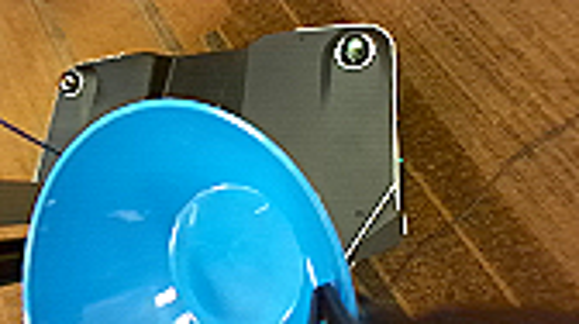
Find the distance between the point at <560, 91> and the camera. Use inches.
23.8

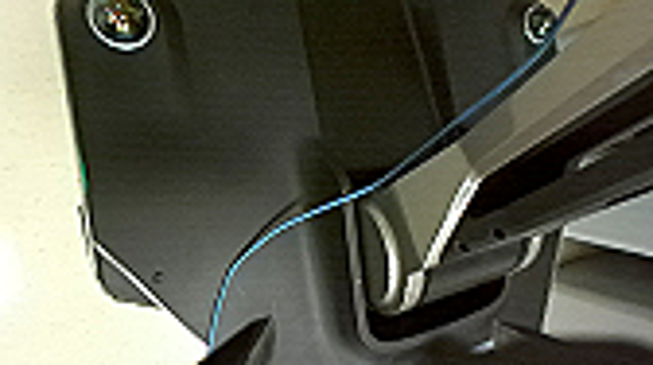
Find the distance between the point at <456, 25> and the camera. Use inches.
18.6

